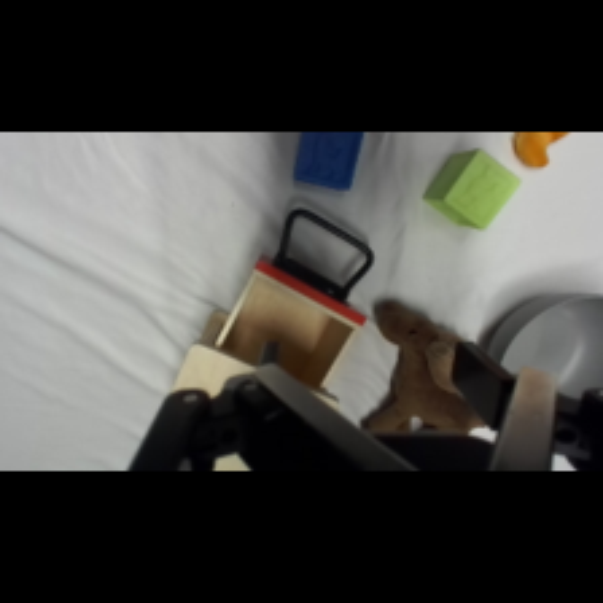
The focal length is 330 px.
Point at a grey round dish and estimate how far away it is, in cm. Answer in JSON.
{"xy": [553, 337], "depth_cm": 42.1}
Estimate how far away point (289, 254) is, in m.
0.380
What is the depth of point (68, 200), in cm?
35.2
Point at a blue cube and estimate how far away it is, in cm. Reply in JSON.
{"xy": [329, 157], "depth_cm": 30.2}
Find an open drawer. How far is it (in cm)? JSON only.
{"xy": [289, 335], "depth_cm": 39.9}
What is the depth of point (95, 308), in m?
0.389
